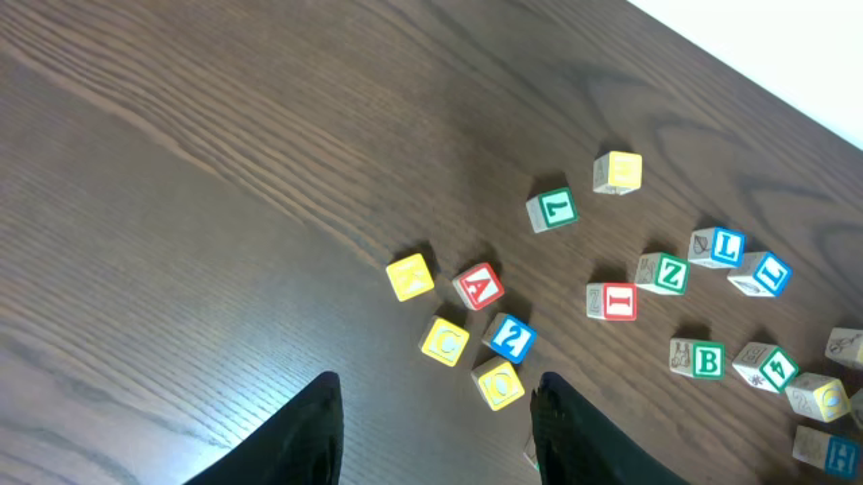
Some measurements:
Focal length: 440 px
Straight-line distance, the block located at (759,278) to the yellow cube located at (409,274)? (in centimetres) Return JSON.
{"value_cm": 31.2}
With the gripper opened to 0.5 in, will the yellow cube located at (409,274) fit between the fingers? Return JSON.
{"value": false}
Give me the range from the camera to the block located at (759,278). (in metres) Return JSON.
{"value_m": 0.386}
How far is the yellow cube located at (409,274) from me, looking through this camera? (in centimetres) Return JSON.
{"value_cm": 34.8}
